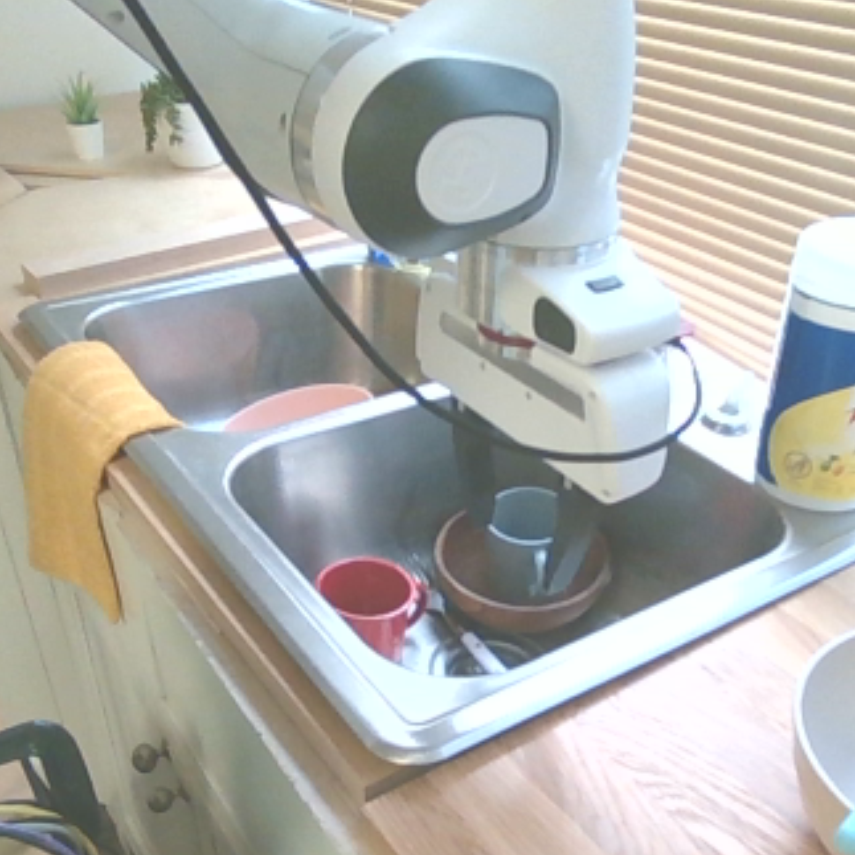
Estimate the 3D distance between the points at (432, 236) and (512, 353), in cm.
14.3
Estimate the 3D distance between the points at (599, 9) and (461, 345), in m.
0.21
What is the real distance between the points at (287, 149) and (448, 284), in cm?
16.5
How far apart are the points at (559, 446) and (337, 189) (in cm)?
19.3
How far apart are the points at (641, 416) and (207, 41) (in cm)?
27.3
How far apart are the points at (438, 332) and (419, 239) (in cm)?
19.1
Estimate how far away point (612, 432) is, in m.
0.53
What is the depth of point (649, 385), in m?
0.53
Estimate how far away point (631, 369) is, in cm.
52.4
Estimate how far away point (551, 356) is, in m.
0.54
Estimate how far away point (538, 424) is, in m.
0.59
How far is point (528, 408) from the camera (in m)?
0.59
